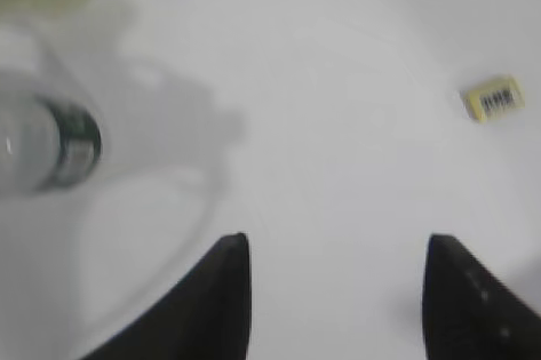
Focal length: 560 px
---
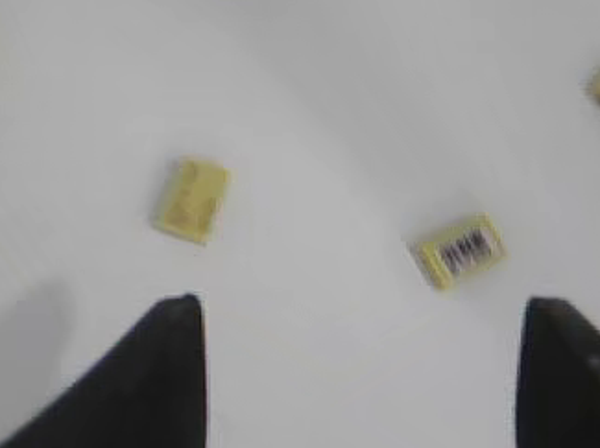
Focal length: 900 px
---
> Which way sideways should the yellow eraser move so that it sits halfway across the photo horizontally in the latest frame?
right
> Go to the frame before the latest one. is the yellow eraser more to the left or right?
right
